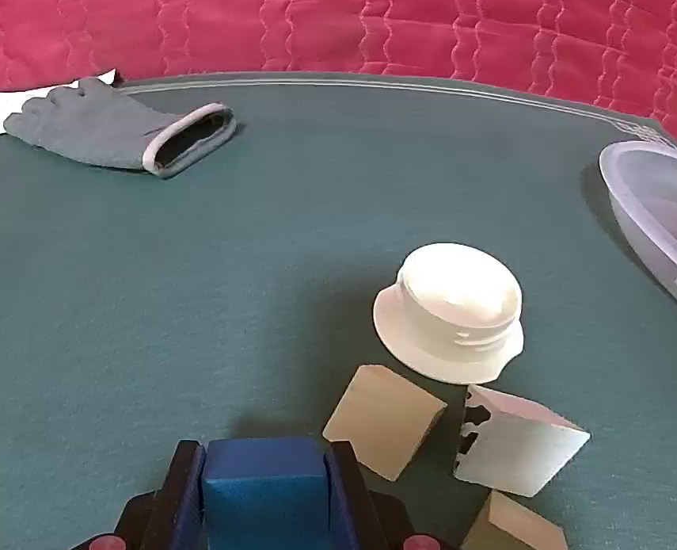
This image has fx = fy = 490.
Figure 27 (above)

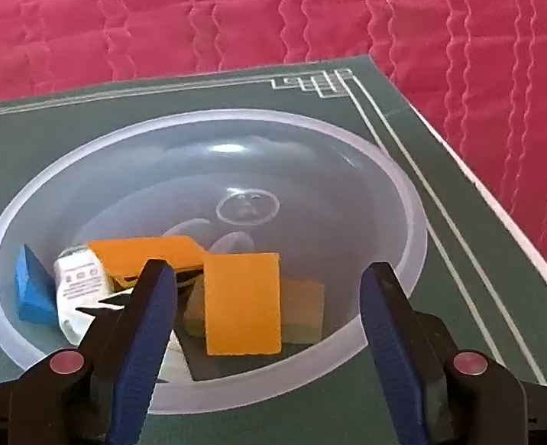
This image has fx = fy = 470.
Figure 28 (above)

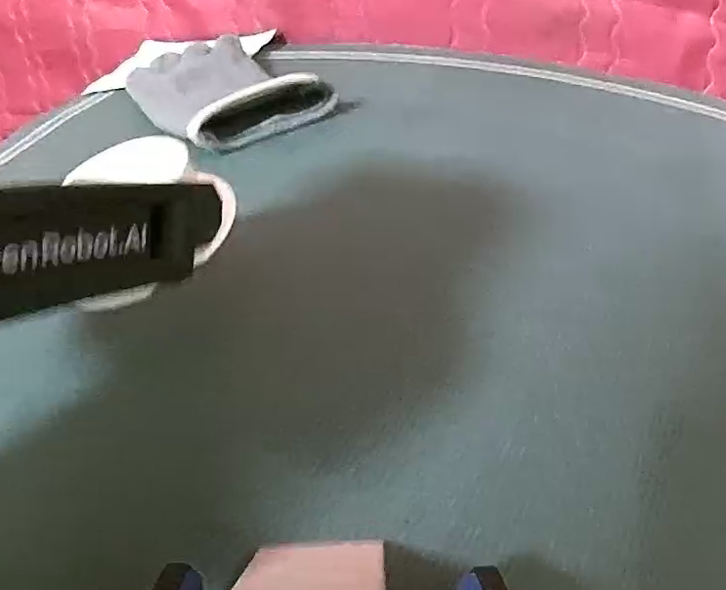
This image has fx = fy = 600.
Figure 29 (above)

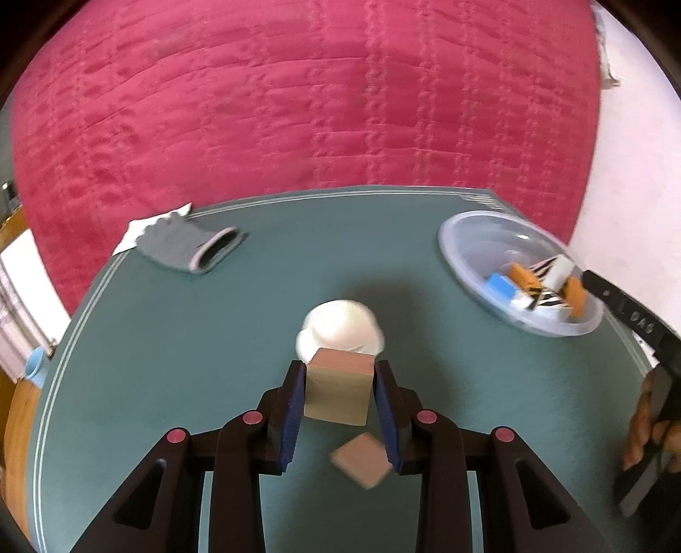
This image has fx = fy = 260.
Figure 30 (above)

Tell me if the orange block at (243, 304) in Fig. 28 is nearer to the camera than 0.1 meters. No.
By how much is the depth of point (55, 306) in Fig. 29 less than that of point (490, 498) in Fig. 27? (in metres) 0.048 meters.
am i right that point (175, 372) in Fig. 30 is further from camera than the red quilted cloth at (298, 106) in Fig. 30 No.
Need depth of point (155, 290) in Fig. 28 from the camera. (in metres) 0.104 meters.
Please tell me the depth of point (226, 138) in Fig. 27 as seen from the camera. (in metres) 0.313 meters.
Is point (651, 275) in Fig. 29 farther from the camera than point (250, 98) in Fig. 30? No.
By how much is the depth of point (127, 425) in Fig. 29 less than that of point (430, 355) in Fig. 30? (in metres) 0.036 meters.
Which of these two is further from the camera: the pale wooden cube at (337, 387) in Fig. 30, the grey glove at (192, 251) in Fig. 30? The grey glove.
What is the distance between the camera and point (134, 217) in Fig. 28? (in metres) 0.281 meters.
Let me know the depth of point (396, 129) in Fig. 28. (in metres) 0.353 meters.
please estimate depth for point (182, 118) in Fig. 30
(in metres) 0.311 meters.
